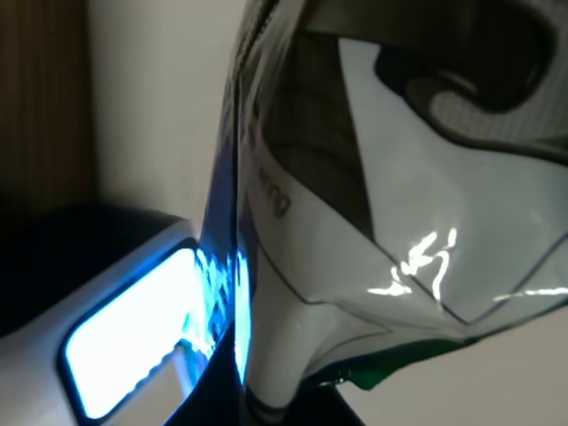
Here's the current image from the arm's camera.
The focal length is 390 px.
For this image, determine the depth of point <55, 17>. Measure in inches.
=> 8
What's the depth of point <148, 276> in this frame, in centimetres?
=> 17
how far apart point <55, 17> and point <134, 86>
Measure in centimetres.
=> 5
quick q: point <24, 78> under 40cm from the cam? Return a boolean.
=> true
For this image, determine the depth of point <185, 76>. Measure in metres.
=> 0.22
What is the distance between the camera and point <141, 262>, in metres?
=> 0.17
